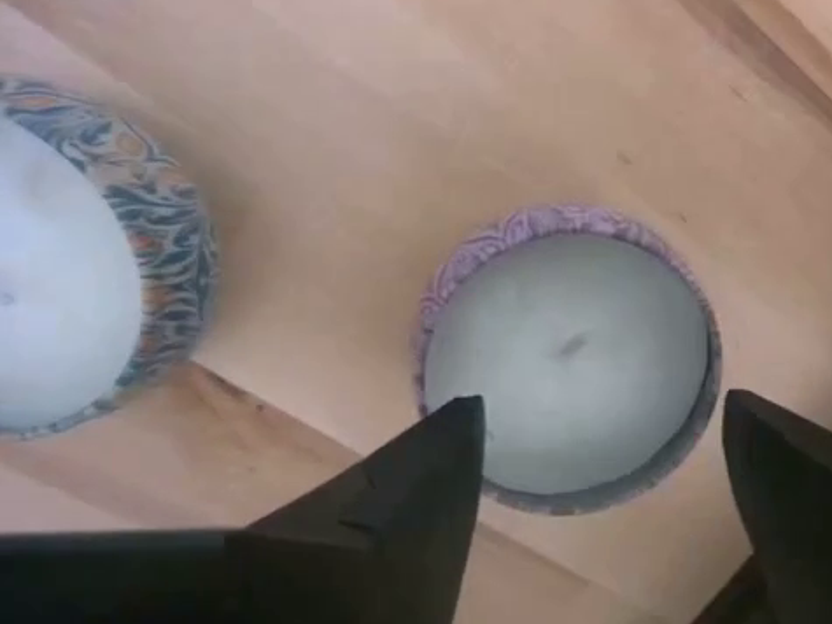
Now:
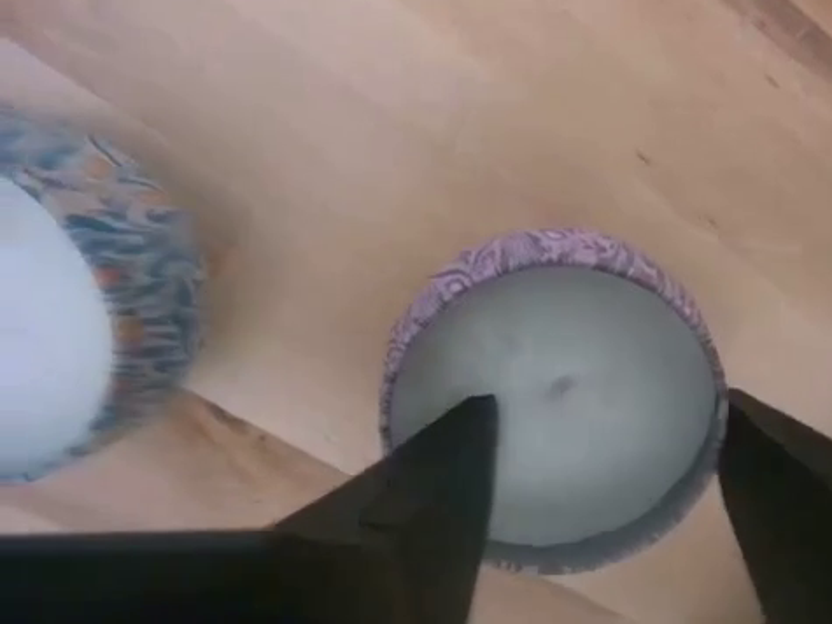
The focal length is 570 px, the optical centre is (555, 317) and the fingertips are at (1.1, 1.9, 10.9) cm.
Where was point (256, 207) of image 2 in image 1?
[264, 190]
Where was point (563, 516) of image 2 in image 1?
[567, 465]
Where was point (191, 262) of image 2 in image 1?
[208, 235]
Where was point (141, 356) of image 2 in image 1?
[164, 318]
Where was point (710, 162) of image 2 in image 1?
[683, 164]
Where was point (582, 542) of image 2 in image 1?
[585, 490]
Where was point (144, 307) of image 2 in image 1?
[170, 274]
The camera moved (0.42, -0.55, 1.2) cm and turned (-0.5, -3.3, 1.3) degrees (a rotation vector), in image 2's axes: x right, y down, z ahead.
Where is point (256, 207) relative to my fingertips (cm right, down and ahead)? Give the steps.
Same point in image 1: (264, 190)
Lens distortion: small
With the camera's turn undone = (264, 190) rotated by (0.5, 3.3, -1.3) degrees = (301, 194)
Disparity in x = 301 − 256 = 45 px
Pixels from centre = 301 − 555 = -254 px
Depth = (focal length × move right − pixels from centre × move ahead) ÷ disparity = (570 × 0.42 − (-254) × 1.2) ÷ 45 = (239.4 − (-304.8)) ÷ 45 = 544.2 ÷ 45 = 12.1 cm
Right of the camera = (x − centre x) × depth ÷ focal length = (256 − 555) × 12.1 ÷ 570 = -6.3 cm
Down from the camera = (y − centre y) × depth ÷ focal length = (207 − 317) × 12.1 ÷ 570 = -2.3 cm
Offset = (right, down, depth) − fingertips = (-6.3, -2.3, 12.1) − (1.1, 1.9, 10.9) = (-7.4, -4.2, 1.2) cm
Between the fingers? no
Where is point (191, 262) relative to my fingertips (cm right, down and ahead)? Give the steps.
Same point in image 1: (208, 235)
Lens distortion: small
With the camera's turn undone = (208, 235) rotated by (0.5, 3.3, -1.3) degrees = (249, 240)
Disparity in x = 249 − 191 = 58 px
Pixels from centre = 249 − 555 = -306 px
Depth = (focal length × move right − pixels from centre × move ahead) ÷ disparity = (570 × 0.42 − (-306) × 1.2) ÷ 58 = (239.4 − (-367.2)) ÷ 58 = 606.6 ÷ 58 = 10.5 cm
Right of the camera = (x − centre x) × depth ÷ focal length = (191 − 555) × 10.5 ÷ 570 = -6.7 cm
Down from the camera = (y − centre y) × depth ÷ focal length = (262 − 317) × 10.5 ÷ 570 = -1.0 cm
Offset = (right, down, depth) − fingertips = (-6.7, -1.0, 10.5) − (1.1, 1.9, 10.9) = (-7.8, -2.9, -0.4) cm
Between the fingers? no
